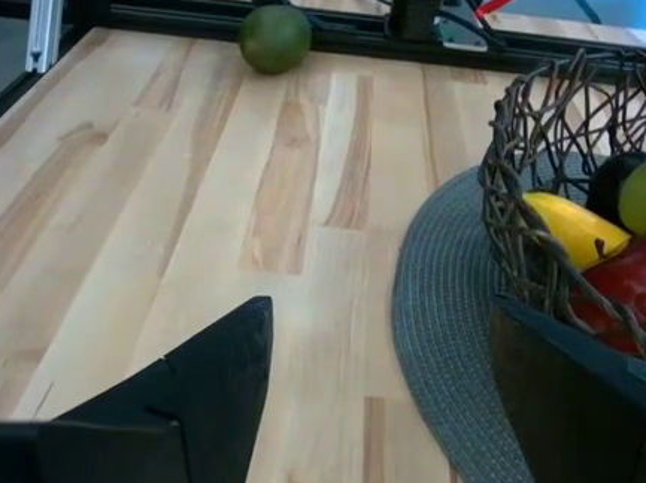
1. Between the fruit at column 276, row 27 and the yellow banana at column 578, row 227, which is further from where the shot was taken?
the fruit
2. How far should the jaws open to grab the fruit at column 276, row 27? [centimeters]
7.1 centimeters
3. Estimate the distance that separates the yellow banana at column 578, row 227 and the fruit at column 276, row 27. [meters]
0.337 meters
